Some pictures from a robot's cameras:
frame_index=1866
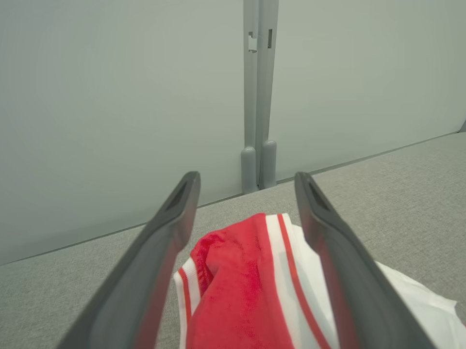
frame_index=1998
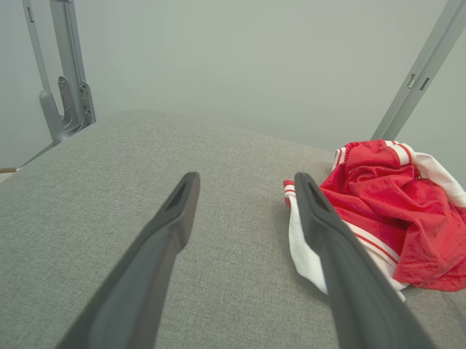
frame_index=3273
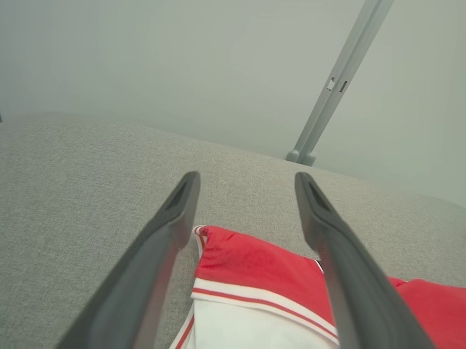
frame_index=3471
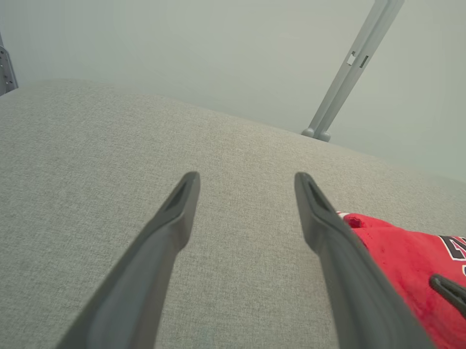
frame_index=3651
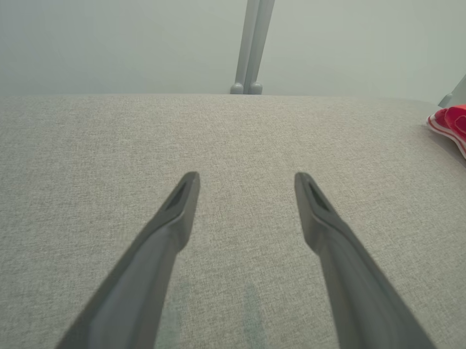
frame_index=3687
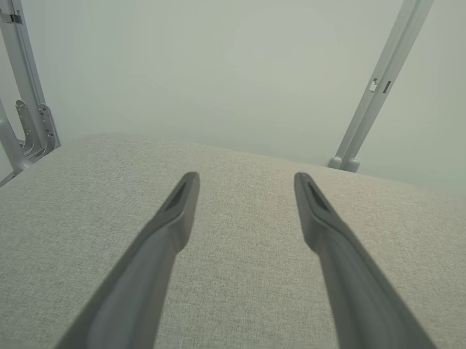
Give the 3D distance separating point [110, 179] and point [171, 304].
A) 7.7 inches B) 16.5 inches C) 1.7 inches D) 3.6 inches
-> A)
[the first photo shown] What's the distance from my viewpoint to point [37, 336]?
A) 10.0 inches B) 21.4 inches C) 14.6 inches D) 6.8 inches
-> D)
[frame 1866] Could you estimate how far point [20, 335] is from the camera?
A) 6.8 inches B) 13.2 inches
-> A)
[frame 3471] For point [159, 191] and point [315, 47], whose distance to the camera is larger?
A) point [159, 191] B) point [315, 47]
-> B)
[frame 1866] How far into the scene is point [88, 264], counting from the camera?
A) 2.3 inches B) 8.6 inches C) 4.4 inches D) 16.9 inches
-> B)
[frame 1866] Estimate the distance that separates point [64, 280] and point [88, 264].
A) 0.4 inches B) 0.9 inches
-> B)
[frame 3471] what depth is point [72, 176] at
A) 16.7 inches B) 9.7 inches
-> B)
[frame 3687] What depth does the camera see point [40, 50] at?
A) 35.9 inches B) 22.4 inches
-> B)
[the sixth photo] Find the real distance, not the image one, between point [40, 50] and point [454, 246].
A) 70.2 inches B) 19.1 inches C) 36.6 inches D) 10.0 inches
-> C)
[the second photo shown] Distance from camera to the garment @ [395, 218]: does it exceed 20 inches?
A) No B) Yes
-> A)
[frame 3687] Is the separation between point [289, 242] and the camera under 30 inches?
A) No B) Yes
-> B)
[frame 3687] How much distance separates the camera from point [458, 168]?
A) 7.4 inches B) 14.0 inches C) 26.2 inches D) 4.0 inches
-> C)
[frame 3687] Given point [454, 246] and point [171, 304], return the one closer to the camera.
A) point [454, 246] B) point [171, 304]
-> B)
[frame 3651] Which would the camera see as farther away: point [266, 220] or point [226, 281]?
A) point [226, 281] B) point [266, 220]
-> B)
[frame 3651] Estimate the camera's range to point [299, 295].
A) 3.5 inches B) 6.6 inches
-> B)
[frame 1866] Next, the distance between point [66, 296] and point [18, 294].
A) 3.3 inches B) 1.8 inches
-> B)
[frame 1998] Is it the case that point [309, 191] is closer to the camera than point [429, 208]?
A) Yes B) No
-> A)
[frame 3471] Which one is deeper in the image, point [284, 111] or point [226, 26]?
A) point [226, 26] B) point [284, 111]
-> B)
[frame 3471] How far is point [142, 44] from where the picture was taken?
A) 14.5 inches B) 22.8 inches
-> B)
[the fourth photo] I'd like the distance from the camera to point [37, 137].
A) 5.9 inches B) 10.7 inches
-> B)
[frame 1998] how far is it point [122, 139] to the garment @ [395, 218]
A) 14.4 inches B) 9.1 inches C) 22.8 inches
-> A)
